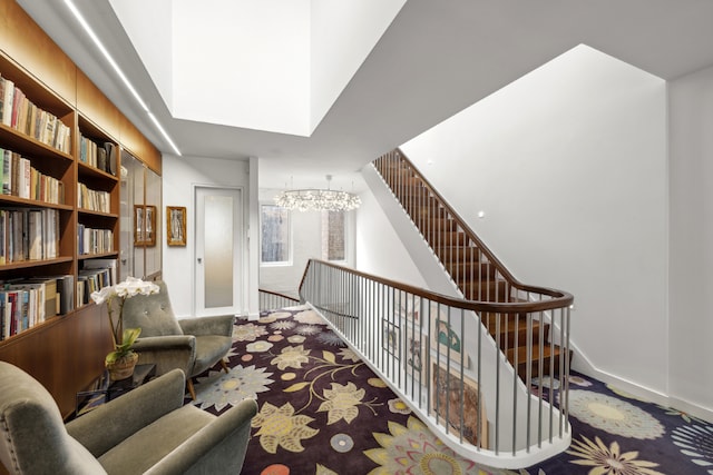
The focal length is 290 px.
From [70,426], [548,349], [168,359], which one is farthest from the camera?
[548,349]

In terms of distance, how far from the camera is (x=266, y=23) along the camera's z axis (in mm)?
3178

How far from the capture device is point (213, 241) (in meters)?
4.62

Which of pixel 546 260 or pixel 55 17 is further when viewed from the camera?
pixel 546 260

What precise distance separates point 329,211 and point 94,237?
6.02 metres

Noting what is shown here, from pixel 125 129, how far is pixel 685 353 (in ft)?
17.7

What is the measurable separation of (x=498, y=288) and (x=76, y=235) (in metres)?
4.20

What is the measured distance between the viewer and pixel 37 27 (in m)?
1.76

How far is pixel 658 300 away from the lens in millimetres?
2410

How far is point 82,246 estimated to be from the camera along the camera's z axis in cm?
236

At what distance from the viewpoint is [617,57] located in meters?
1.99

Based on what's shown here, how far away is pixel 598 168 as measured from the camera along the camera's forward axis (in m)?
2.81

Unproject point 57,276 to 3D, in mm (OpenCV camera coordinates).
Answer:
(-2154, 281, 2109)

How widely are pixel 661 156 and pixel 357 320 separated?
3215mm

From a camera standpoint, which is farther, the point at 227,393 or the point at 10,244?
the point at 227,393

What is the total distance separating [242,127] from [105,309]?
2.21 m

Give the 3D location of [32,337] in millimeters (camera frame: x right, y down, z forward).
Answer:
(-1931, 598, 1748)

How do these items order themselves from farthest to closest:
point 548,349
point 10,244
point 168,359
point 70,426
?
point 548,349 → point 168,359 → point 10,244 → point 70,426

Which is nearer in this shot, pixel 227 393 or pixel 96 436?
pixel 96 436

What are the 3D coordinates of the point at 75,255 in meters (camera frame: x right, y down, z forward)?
(-2.07, 0.13, 2.16)

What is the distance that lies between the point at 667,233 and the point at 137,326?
14.3 feet

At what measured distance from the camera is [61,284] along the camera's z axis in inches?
80.0

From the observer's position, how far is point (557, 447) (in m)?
1.80
